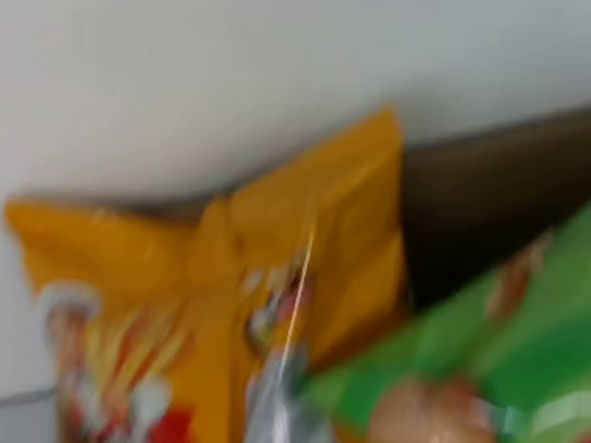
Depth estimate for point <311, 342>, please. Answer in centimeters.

30.1

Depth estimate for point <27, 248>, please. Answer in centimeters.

36.0

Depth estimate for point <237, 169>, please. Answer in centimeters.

38.7

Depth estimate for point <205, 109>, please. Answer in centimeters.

35.9

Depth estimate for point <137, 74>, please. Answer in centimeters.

34.1

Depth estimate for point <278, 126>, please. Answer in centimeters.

36.9

